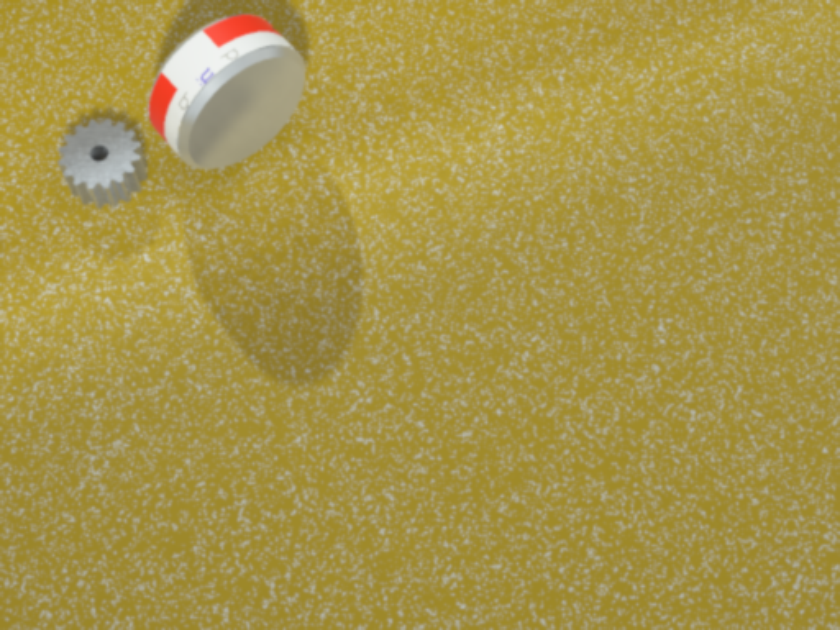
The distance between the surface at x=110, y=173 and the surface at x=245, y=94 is 0.089 meters.
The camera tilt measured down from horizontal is 65°.
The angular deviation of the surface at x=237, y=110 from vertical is 0°.
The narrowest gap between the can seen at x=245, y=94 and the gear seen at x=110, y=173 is 0.013 meters.
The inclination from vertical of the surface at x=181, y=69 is 60°.
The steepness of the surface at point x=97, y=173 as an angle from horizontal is 0°.
